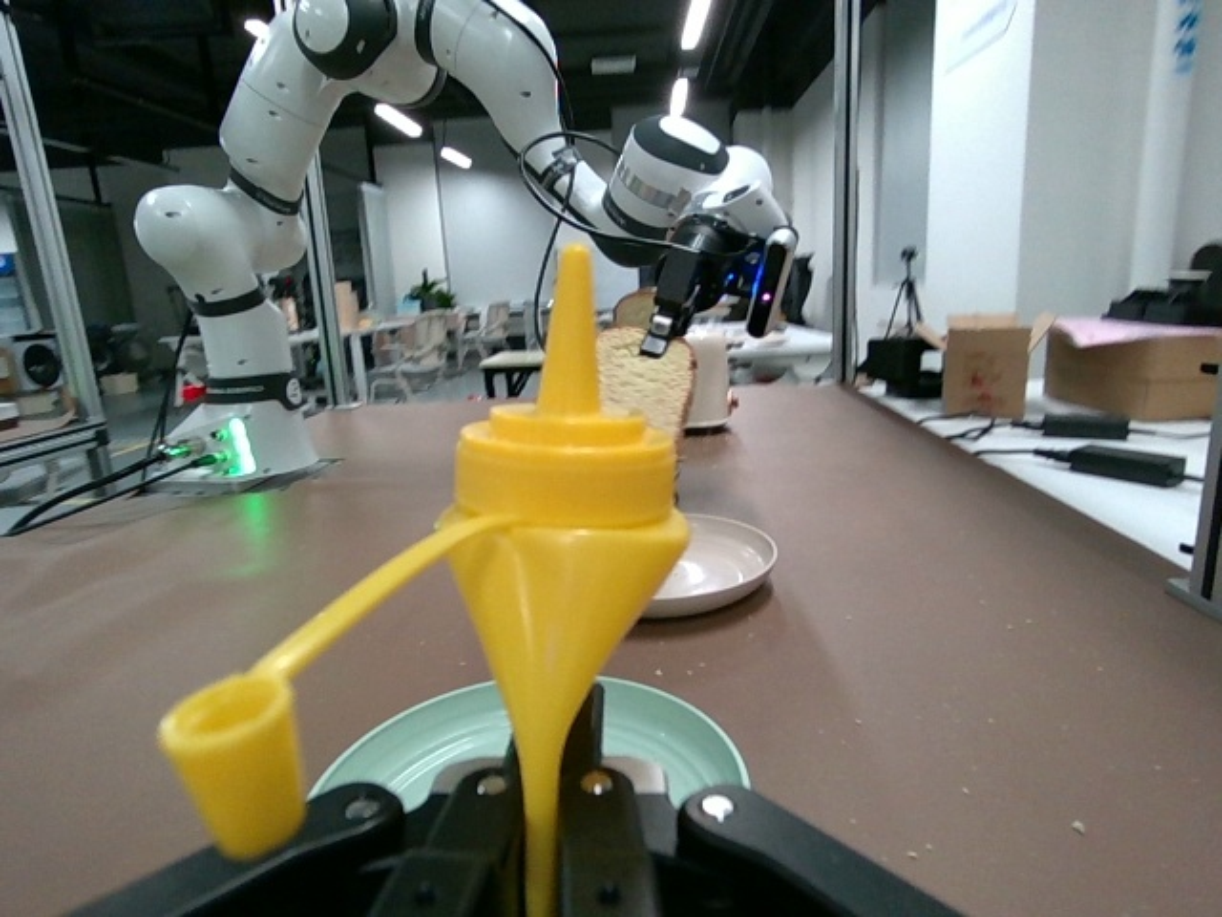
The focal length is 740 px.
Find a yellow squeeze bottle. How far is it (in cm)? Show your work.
Location: (558, 583)
Edges: (467, 602), (681, 554)
Apparent size = √((681 − 467)² + (602 − 554)²) = 219 px
Real size ≈ 3.6 cm
Distance from the camera = focal length × real size / apparent size = 740 × 3.6 / 219 = 12.2 cm
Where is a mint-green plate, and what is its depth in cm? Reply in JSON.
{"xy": [455, 726], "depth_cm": 40.2}
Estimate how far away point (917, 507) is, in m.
0.784
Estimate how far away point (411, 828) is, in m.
0.115
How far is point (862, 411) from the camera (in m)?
1.337
